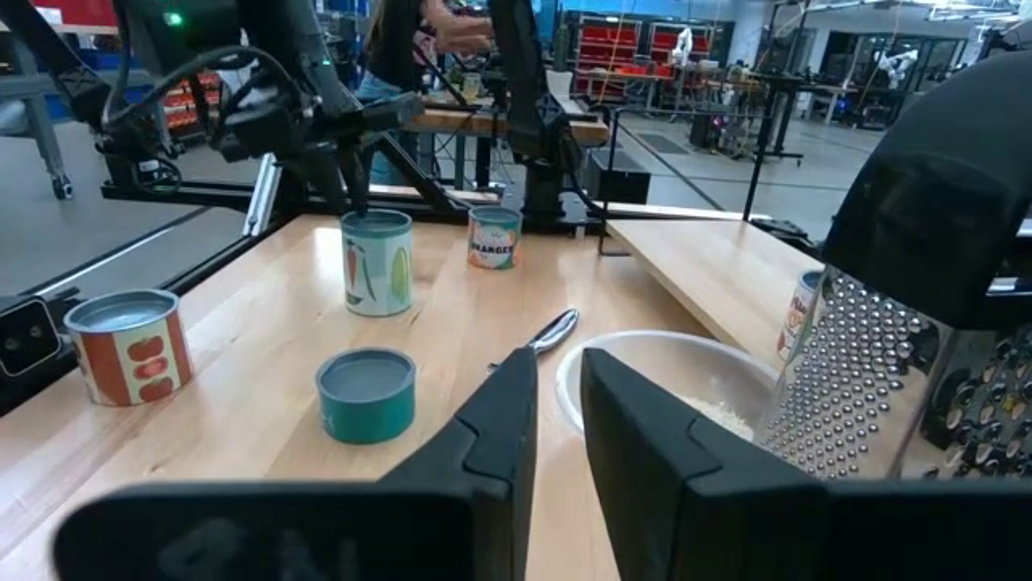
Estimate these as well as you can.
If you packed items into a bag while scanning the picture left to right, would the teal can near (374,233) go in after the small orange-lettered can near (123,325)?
Yes

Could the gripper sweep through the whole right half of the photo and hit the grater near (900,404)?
Yes

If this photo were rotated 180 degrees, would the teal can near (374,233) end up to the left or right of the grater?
Right

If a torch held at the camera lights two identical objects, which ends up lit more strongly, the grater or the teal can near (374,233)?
The grater

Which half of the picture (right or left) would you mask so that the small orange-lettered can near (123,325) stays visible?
Right

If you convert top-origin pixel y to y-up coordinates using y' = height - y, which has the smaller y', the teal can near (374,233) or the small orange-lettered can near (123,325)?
The small orange-lettered can

